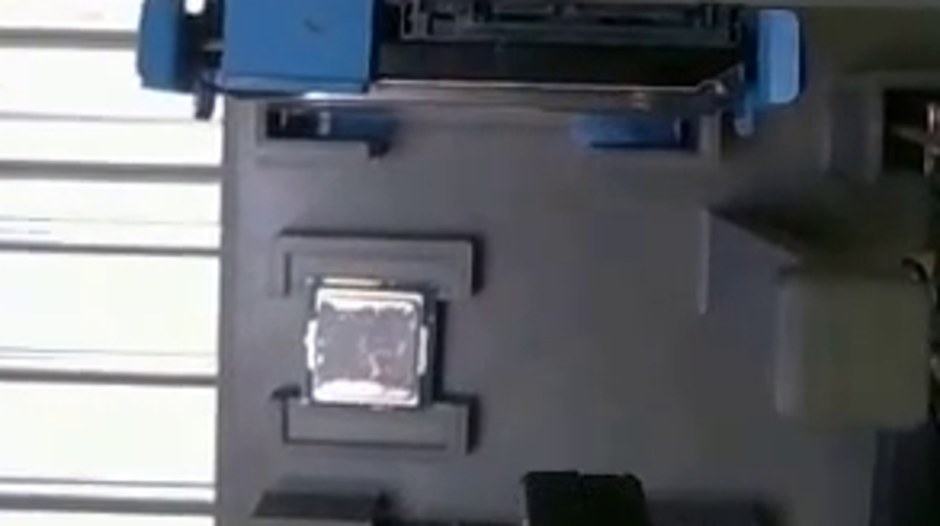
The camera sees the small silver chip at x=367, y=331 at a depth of 359 millimeters.
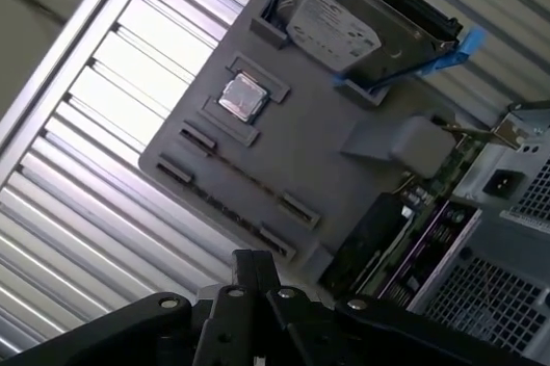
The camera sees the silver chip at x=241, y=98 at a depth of 357 millimeters.
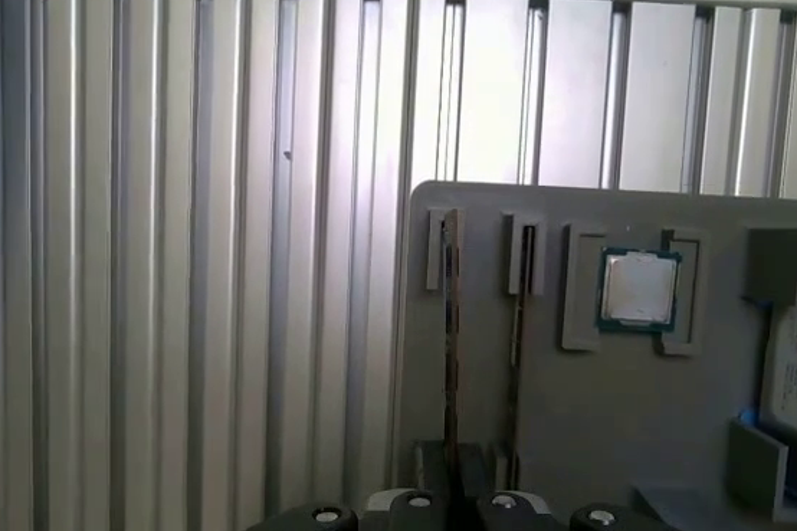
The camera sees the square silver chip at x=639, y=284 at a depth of 257 millimeters.
